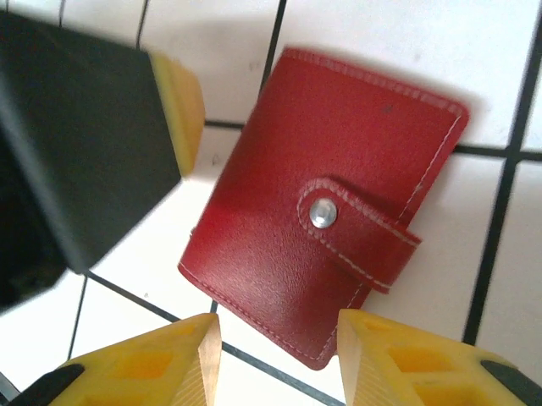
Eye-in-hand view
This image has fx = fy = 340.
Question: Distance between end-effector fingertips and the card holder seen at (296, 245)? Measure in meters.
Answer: 0.035

